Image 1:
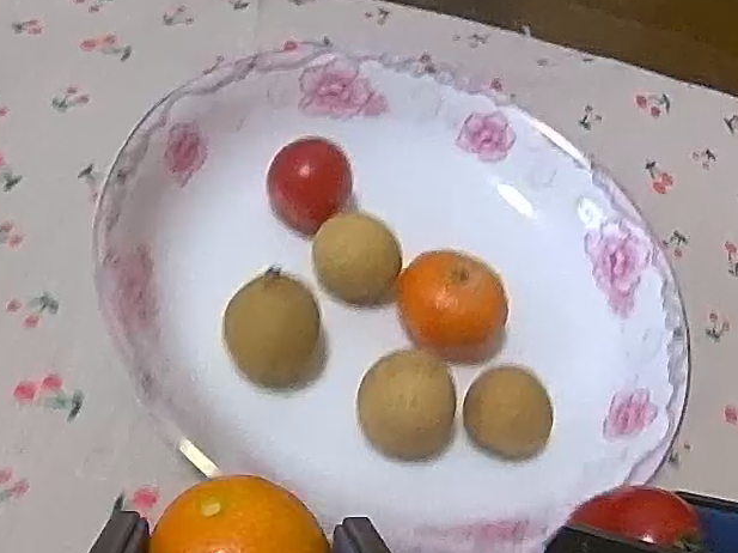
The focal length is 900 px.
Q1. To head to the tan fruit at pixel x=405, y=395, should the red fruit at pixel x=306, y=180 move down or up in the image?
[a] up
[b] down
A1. [b]

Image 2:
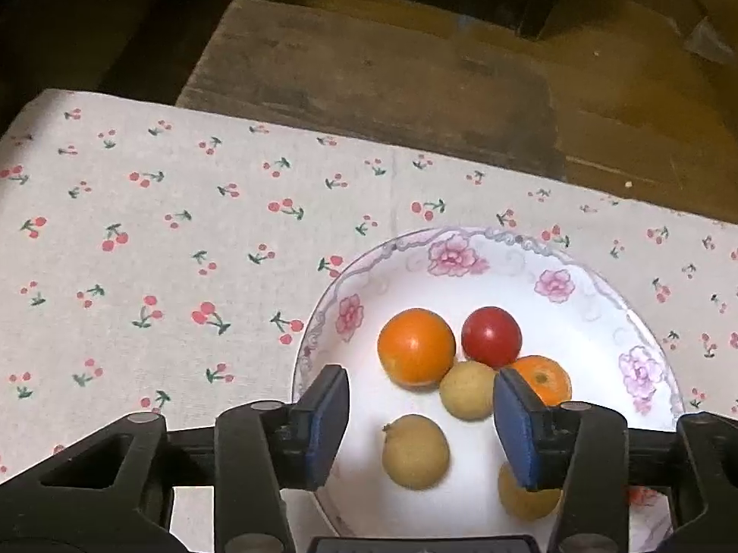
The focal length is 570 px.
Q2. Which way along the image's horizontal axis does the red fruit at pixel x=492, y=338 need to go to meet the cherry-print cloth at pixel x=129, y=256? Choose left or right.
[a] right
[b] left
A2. [b]

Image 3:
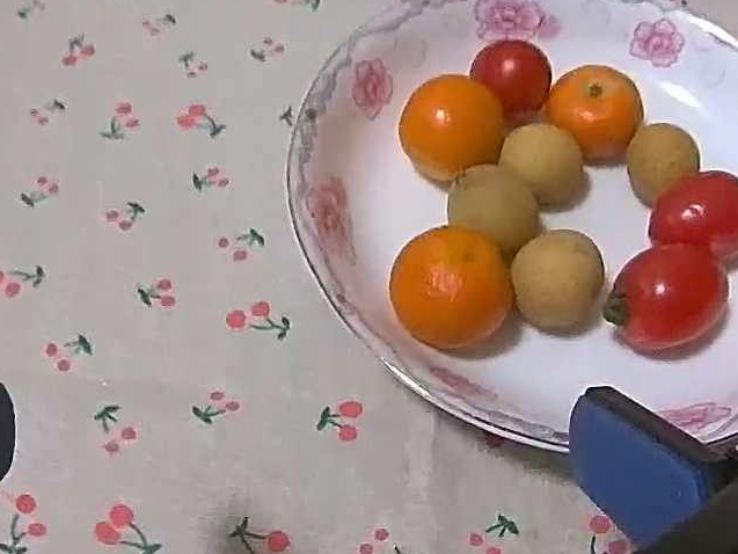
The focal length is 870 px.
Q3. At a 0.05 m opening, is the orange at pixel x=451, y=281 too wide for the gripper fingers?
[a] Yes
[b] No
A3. [b]

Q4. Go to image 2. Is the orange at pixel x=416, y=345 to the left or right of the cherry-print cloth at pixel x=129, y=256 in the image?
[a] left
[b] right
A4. [b]

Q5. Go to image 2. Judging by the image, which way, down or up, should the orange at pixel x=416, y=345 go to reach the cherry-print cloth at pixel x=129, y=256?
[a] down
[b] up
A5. [b]

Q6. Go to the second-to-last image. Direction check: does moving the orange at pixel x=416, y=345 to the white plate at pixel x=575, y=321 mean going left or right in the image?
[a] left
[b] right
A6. [b]

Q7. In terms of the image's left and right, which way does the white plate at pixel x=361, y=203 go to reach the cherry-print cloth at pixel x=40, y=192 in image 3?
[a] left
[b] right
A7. [a]

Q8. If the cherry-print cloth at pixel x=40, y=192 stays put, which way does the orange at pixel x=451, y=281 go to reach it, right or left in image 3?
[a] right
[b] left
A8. [b]

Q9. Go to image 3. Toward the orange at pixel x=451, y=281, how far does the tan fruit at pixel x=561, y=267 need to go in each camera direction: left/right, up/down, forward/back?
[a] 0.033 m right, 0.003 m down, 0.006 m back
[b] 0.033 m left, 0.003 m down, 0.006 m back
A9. [b]

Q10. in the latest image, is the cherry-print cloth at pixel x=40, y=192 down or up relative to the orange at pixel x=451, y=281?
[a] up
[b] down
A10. [a]

